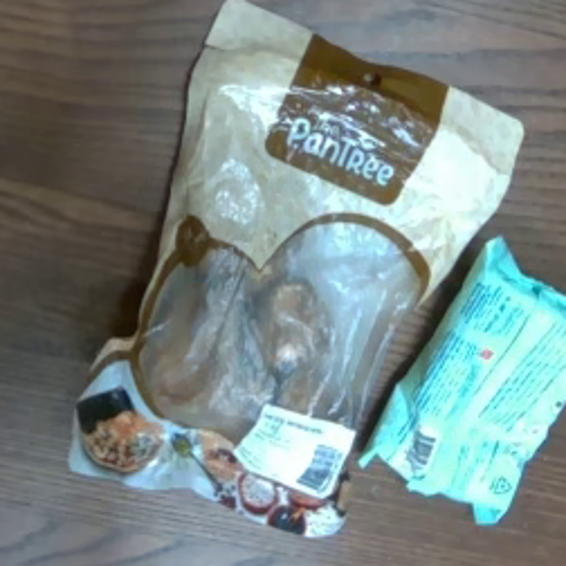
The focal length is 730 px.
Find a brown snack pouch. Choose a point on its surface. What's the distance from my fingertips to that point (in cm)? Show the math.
Where the fingertips would meet: pixel (240, 444), depth ≈ 9.5 cm
Brown snack pouch: pixel (347, 160), depth ≈ 33.6 cm
Forward = object depth - fingertip depth = 33.6 - 9.5 = 24.1 cm
Right of the fingertips ≈ 4.7 cm
Down from the fingertips ≈ -4.6 cm
Straight-line distance = √(forward² + right² + down²) = √(24.1² + 4.7² + (-4.6)²) = 25.0 cm
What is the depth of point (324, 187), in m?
0.337
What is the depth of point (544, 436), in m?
0.348
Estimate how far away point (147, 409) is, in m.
0.327
